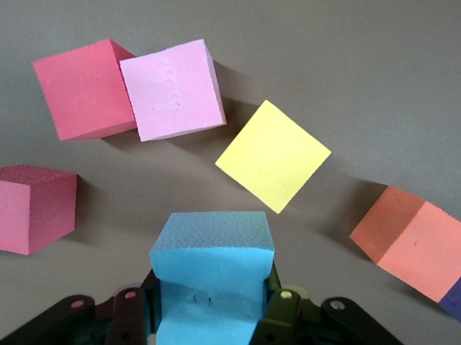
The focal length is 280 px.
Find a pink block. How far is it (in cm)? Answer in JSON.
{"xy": [173, 90], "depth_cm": 20.0}
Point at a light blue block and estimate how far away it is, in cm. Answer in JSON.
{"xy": [212, 244], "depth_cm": 12.8}
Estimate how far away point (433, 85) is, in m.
0.25
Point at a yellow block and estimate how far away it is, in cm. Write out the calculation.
Position in the image: (274, 156)
Endpoints: (240, 131), (305, 183)
Apparent span = sqrt((305 - 240)^2 + (183 - 131)^2) = 83 px
Actual span: about 6.1 cm
Distance from the camera = focal length * actual span / apparent span = 280 * 6.1 / 83 = 20.6 cm
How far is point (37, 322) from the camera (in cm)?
9.7
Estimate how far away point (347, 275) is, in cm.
28.1
